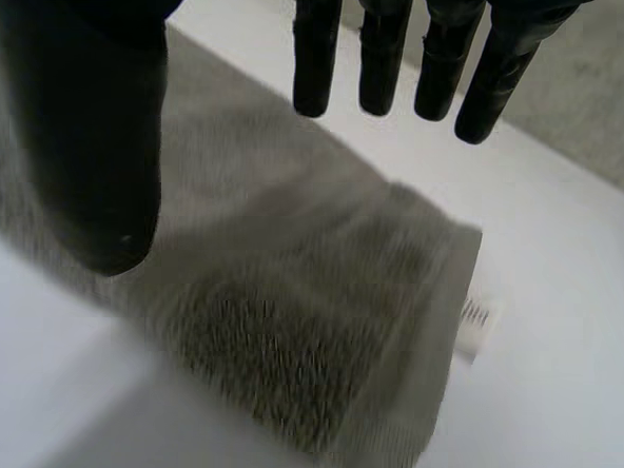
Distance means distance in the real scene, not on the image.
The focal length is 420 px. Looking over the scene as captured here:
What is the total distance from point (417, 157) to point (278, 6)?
354 mm

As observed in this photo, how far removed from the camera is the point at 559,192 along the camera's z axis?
508mm

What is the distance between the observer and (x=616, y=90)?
54.6cm

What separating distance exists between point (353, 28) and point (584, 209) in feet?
1.428

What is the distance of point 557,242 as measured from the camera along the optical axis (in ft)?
1.370

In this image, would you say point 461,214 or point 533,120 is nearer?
point 461,214

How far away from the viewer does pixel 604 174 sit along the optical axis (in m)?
0.590

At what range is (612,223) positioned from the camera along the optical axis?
491 millimetres

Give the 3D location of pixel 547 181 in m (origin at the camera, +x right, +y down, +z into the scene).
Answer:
(0.297, -0.066, 0.521)

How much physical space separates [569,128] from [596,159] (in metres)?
0.059

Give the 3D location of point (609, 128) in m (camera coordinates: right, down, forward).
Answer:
(0.410, -0.146, 0.566)

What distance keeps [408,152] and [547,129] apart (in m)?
0.297

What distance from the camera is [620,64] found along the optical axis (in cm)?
53.3

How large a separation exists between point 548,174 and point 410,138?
21.3cm

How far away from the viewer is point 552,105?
58.7 centimetres

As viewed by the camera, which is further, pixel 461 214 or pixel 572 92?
pixel 572 92

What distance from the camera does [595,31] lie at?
531 millimetres

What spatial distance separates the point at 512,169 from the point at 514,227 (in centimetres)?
12.9

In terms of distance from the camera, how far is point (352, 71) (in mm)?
549

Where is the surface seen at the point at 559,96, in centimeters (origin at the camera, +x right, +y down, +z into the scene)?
(34.7, -19.3, 57.8)
